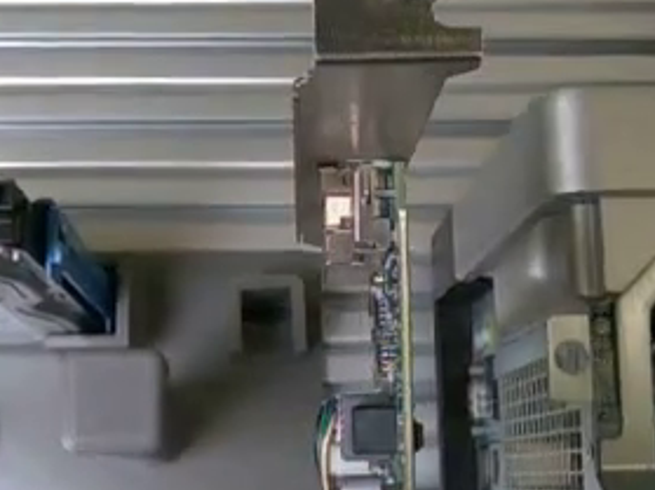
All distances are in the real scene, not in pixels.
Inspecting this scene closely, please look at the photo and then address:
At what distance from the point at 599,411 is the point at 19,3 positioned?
1.074 feet

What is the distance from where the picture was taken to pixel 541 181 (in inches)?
10.16

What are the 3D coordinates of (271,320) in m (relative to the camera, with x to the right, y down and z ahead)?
(-0.023, 0.031, 0.380)

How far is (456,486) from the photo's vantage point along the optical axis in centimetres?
37.7

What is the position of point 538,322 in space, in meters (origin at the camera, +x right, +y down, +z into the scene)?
(0.067, 0.025, 0.296)

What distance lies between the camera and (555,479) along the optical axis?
28.1 cm

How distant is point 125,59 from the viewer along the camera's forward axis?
434 mm

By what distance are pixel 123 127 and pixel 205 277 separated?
0.081 m

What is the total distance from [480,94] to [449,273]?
4.23 inches

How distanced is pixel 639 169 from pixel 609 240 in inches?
0.79

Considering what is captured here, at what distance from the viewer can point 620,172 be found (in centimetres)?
25.1

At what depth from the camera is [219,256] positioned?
409mm

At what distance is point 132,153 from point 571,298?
23.4 cm

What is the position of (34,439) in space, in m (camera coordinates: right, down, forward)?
(-0.125, 0.083, 0.380)

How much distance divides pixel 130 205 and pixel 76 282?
4.54 inches

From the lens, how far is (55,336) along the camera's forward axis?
357mm

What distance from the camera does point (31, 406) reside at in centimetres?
38.4

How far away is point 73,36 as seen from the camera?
1.427 feet
